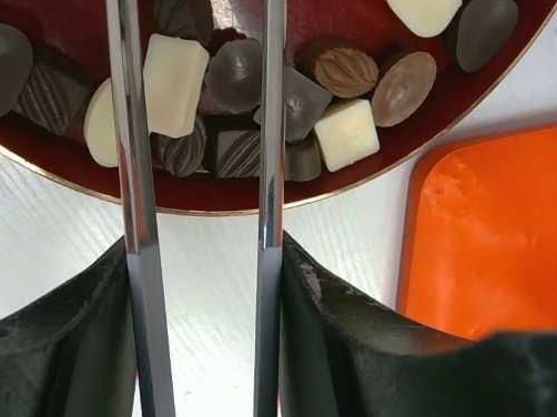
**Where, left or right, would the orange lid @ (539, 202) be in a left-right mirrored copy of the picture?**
left

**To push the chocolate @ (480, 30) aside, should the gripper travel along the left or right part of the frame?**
right

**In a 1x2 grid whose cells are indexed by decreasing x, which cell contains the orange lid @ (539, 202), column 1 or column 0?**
column 0

